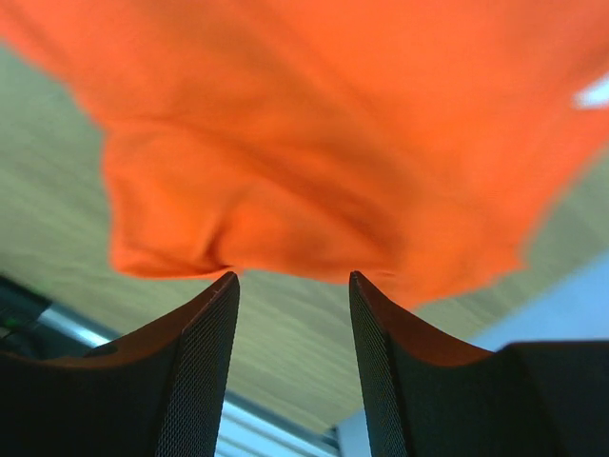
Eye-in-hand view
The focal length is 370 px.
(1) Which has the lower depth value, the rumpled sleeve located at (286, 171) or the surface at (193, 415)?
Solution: the surface at (193, 415)
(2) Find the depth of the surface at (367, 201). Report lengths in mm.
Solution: 222mm
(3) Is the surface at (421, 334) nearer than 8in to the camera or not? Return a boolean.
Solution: true
